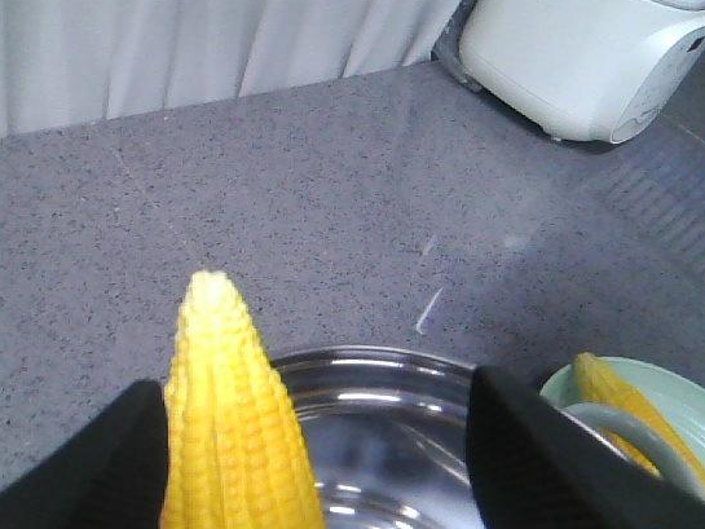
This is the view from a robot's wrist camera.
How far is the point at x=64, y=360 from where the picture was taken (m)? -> Approximately 0.33 meters.
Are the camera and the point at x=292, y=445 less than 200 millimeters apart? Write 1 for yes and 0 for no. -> 1
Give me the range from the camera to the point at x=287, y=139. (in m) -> Approximately 0.52 meters.
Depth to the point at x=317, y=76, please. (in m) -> Approximately 0.59 meters.
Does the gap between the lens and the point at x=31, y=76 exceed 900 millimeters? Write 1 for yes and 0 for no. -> 0
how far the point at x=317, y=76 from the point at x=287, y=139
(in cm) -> Approximately 10 centimeters.
